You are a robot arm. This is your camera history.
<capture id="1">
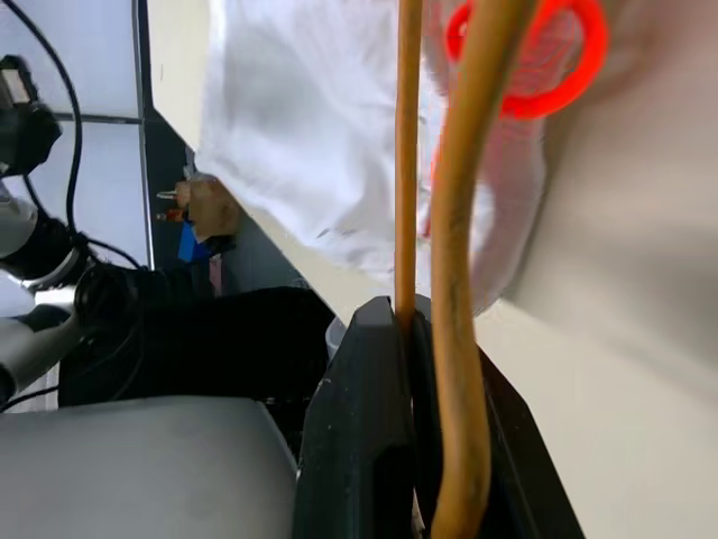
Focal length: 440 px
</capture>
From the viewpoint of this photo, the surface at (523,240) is 15.2 centimetres away.
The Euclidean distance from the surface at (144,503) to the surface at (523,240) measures 26.7 centimetres.
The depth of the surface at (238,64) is 29.6 centimetres.
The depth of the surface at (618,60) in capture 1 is 11.8 centimetres.
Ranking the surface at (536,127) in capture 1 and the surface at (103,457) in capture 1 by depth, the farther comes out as the surface at (103,457) in capture 1.
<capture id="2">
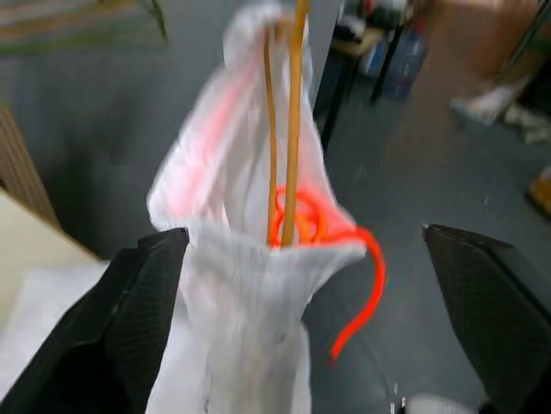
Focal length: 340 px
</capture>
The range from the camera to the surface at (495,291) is 7.2 centimetres.
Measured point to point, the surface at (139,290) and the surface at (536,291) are 7.8 centimetres apart.
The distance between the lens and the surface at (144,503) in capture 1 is 26.9 centimetres.
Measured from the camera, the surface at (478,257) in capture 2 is 7.8 centimetres away.
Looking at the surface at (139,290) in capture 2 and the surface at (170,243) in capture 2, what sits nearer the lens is the surface at (139,290) in capture 2.
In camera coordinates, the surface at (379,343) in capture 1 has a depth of 7.3 centimetres.
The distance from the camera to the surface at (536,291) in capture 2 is 6.4 centimetres.
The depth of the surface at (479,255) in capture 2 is 7.8 centimetres.
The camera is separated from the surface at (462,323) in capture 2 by 8.5 centimetres.
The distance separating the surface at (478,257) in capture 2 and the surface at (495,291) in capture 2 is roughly 0.9 centimetres.
